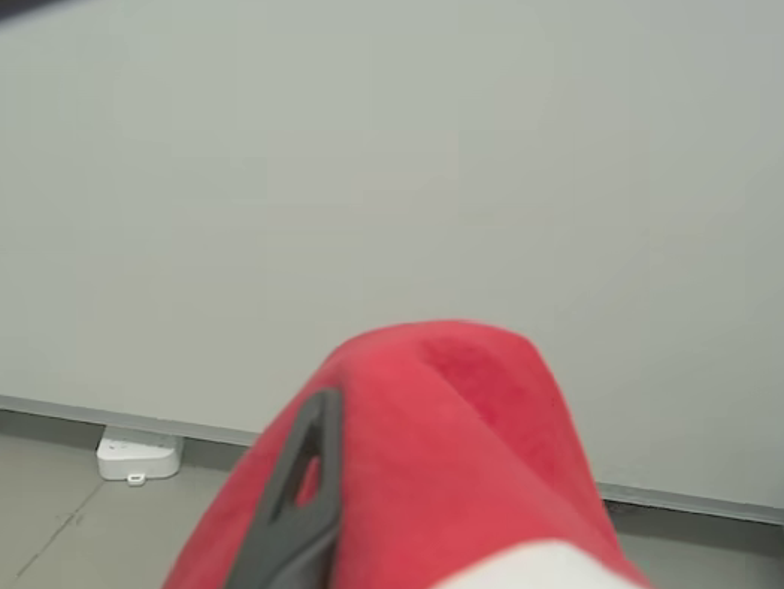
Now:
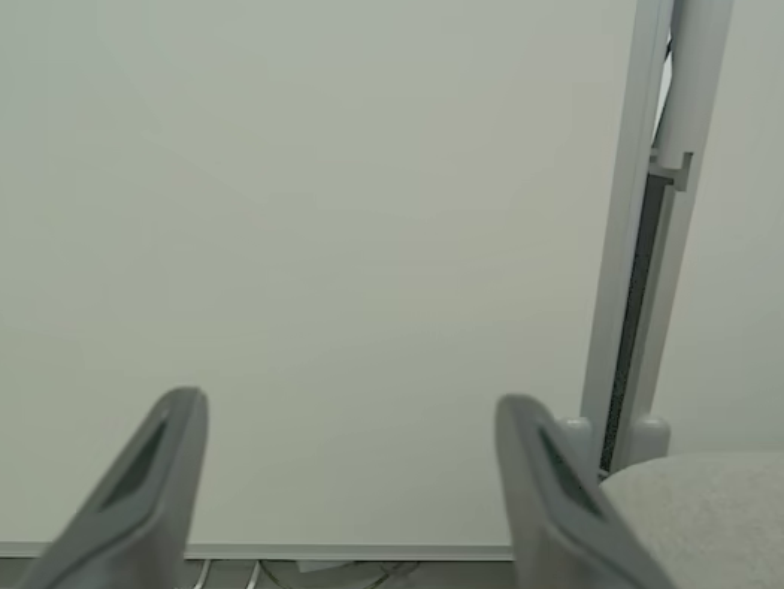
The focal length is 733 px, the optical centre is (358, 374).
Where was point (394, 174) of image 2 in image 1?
[701, 44]
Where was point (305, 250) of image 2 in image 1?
[570, 137]
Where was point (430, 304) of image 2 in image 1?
[716, 213]
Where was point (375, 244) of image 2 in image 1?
[659, 134]
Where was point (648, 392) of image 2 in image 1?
out of view
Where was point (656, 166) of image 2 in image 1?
out of view
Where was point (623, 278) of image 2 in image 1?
out of view
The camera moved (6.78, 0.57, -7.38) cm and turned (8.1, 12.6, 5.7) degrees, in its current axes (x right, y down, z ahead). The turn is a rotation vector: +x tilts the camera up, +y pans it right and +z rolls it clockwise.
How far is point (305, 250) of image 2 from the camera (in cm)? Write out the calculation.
In image 1: (570, 137)
Lens distortion: small
Without the rotation = (570, 137) rotated by (-8.1, -12.6, -5.7) degrees = (381, 243)
Disparity in x = 381 - 305 = 76 px
Pixels from centre = 381 - 358 = 23 px
Depth = (focal length × move right - pixels from centre × move ahead) / disparity = (733 × 6.78 - 23 × (-7.38)) / 76 = (4969.74 - (-169.74)) / 76 = 5139.48 / 76 = 67.6 cm
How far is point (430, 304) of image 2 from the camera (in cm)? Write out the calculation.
In image 1: (716, 213)
Lens distortion: small
Without the rotation = (716, 213) rotated by (-8.1, -12.6, -5.7) degrees = (517, 303)
Disparity in x = 517 - 430 = 87 px
Pixels from centre = 517 - 358 = 159 px
Depth = (focal length × move right - pixels from centre × move ahead) / disparity = (733 × 6.78 - 159 × (-7.38)) / 87 = (4969.74 - (-1173.42)) / 87 = 6143.16 / 87 = 70.6 cm
